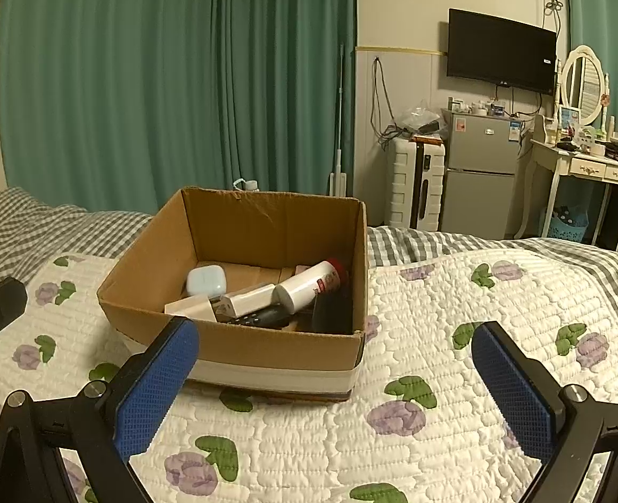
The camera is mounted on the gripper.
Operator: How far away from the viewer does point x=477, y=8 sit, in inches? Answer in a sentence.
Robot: The depth of point x=477, y=8 is 54.4in.
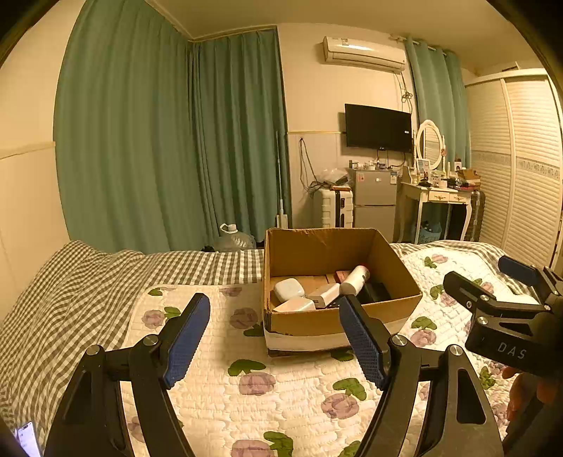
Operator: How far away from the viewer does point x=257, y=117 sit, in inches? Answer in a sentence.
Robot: The depth of point x=257, y=117 is 74.2in.
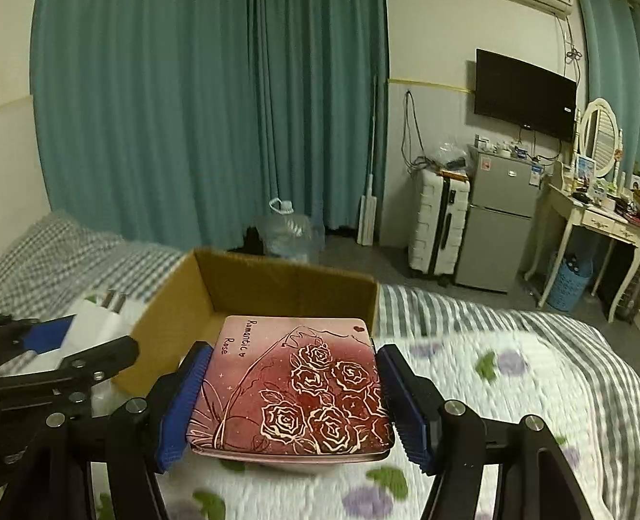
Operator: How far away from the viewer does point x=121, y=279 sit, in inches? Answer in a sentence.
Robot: The depth of point x=121, y=279 is 17.8in.
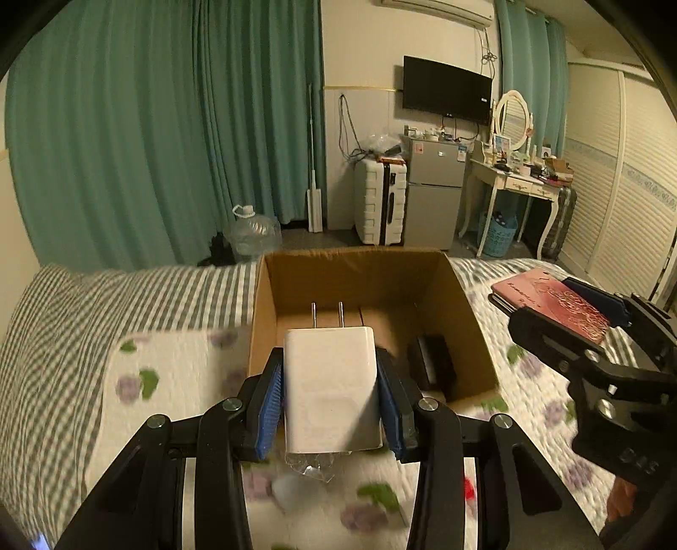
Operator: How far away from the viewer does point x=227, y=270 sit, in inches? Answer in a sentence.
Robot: The depth of point x=227, y=270 is 17.5in.
